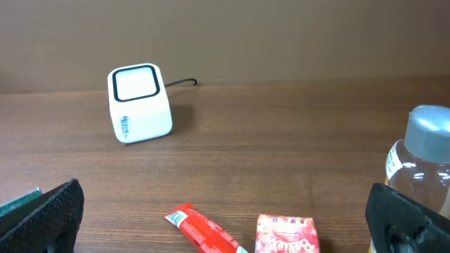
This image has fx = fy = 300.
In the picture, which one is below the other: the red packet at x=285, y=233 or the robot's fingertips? The red packet at x=285, y=233.
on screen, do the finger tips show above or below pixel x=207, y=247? Above.
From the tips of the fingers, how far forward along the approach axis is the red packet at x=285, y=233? 11.6cm.
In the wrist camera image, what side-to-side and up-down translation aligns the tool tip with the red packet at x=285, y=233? Right by 5.4cm and down by 15.9cm.
